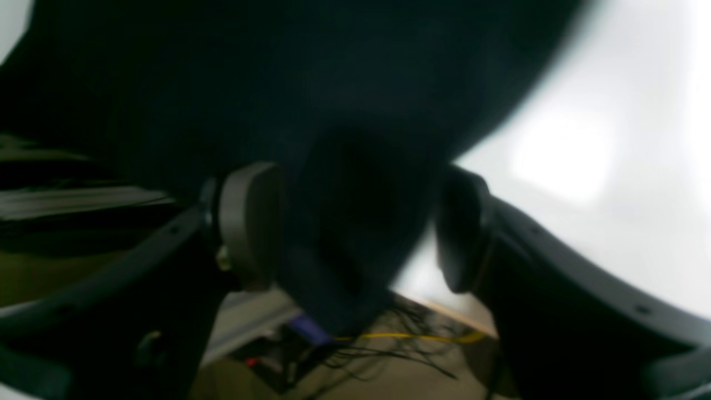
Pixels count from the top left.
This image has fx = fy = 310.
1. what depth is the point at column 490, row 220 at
0.076 metres
